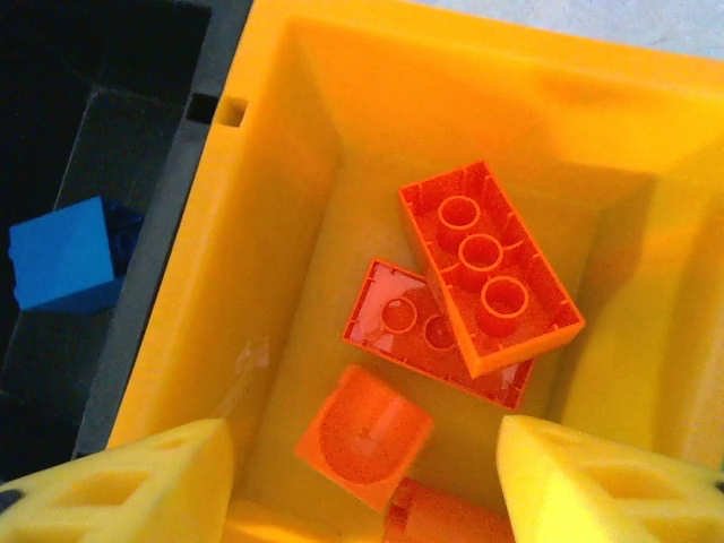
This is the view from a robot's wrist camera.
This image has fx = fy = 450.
Operator: Which way should the black bin seen at (125,125) be pushed to move it toward the nearest side edge of the photo, left or right?
Robot: Left.
Operator: If the gripper's shell got scuffed by the blue brick seen at (62,255), which side, right or left in the camera's view, would the scuff most likely be on?
Robot: Left.
Operator: Placing a thin print of this photo face up on a lightbox and looking down, which side would the black bin seen at (125,125) appear on: left or right?
Robot: Left.
